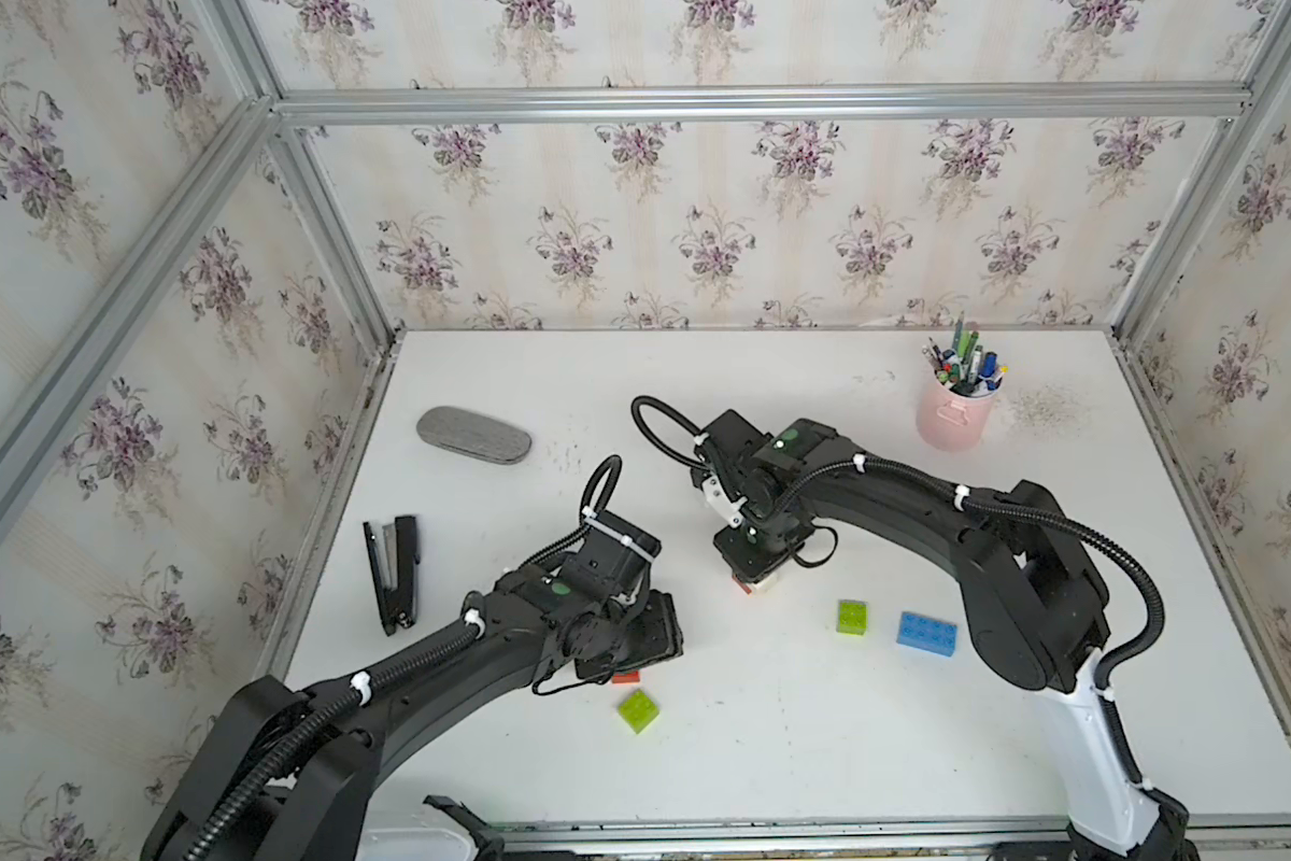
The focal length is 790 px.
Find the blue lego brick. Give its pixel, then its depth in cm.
(914, 630), 89.7 cm
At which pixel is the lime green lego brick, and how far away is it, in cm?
(638, 710), 84.0 cm
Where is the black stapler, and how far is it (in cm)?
(395, 545), 95.2 cm
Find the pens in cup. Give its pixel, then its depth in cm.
(965, 369), 105.8 cm
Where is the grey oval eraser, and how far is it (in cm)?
(469, 432), 104.6 cm
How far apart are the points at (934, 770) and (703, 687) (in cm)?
25.8
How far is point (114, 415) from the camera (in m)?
0.737
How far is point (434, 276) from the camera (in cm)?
117.6
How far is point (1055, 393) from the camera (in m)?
1.150
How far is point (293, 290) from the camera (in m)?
1.033
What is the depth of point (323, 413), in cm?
110.1
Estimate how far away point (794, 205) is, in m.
1.108
